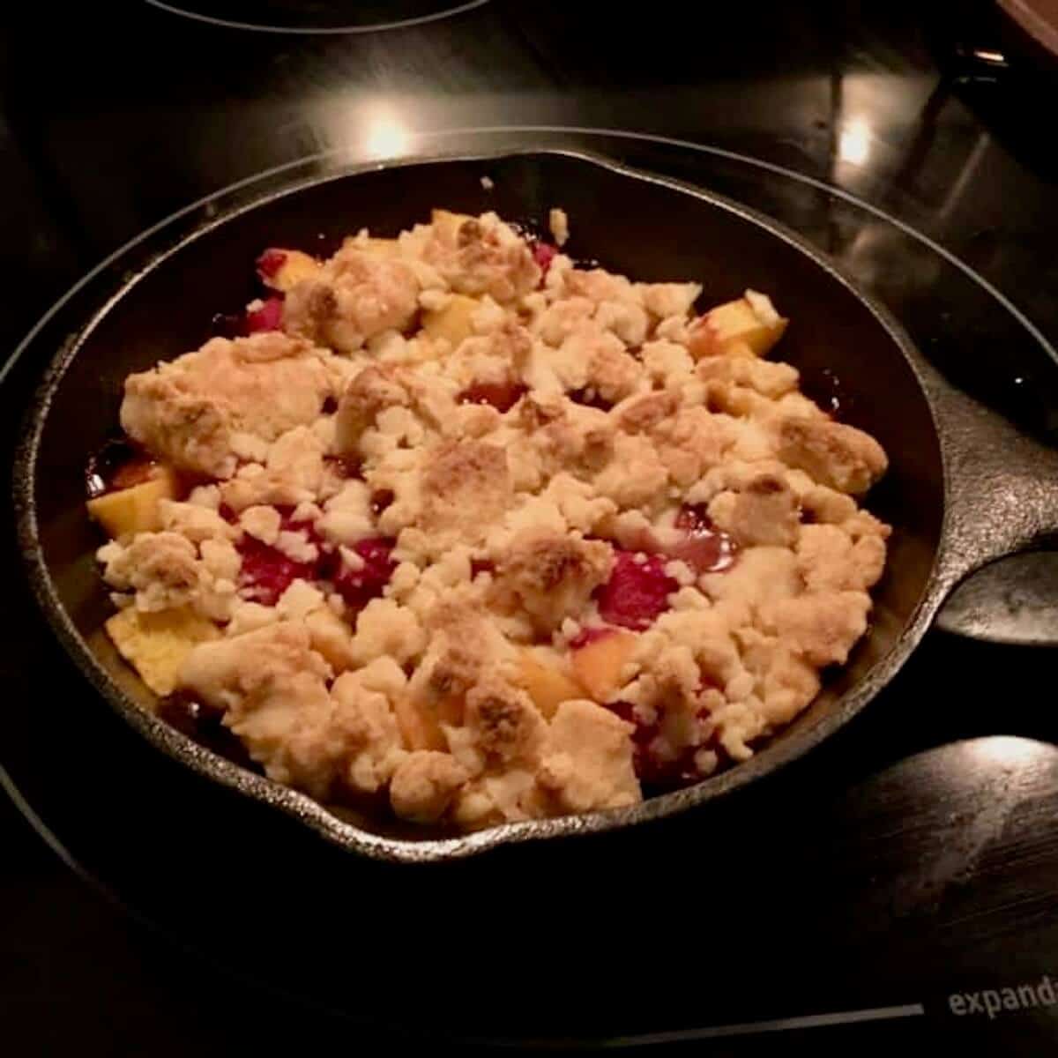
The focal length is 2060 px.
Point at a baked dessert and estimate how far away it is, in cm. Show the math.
Position in the image: (488, 527)
Edges: (89, 508), (882, 546)
Size in pixels = sqrt((882 - 89)**2 + (546 - 508)**2) = 794 px
Physical size ~ 17.7 cm
Distance = focal length * physical size / size in pixels = 2060 * 17.7 / 794 = 45.9 cm
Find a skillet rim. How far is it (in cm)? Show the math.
Position in the image: (495, 832)
Edges: (26, 566), (940, 560)
Size in pixels = sqrt((940 - 26)**2 + (566 - 560)**2) = 914 px
Physical size ~ 18.0 cm
Distance = focal length * physical size / size in pixels = 2060 * 18.0 / 914 = 40.6 cm
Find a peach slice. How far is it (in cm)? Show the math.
Position in the image: (737, 328)
Edges: (688, 344), (781, 316)
Size in pixels = sqrt((781 - 688)**2 + (344 - 316)**2) = 97 px
Physical size ~ 2.4 cm
Distance = focal length * physical size / size in pixels = 2060 * 2.4 / 97 = 51.0 cm
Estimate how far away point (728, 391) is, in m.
0.49
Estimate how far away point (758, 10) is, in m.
0.66
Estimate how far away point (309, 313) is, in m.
0.49
